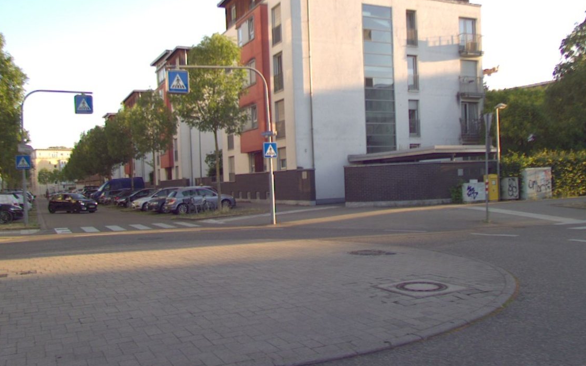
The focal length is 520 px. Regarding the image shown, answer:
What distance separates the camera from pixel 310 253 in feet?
35.4

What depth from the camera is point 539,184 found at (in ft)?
85.5

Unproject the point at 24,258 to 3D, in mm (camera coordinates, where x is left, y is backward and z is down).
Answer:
(5996, -11447, 1630)

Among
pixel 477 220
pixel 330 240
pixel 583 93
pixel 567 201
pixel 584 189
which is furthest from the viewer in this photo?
pixel 584 189

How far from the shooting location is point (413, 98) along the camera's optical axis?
33280mm

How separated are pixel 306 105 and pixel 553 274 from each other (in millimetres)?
23047

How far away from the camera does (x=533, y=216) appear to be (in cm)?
1909

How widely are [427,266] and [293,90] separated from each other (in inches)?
866

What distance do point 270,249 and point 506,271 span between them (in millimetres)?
5298

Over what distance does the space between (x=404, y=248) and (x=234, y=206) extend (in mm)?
20060

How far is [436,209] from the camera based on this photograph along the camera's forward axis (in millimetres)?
22303

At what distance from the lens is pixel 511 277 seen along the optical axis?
7420mm

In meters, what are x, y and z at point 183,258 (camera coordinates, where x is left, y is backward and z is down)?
(2.23, -10.51, 1.49)

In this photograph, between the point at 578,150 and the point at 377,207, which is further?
the point at 578,150

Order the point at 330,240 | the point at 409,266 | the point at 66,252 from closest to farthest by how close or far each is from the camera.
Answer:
the point at 409,266
the point at 66,252
the point at 330,240

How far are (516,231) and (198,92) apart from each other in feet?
49.6

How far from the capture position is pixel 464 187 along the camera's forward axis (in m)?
24.8

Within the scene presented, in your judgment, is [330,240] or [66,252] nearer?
[66,252]

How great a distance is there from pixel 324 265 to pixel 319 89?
22.2 m

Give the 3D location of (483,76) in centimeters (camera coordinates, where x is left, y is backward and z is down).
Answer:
(-1289, -3599, -701)

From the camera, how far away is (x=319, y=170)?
30093 mm

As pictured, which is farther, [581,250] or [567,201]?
[567,201]

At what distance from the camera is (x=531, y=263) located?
28.9 ft
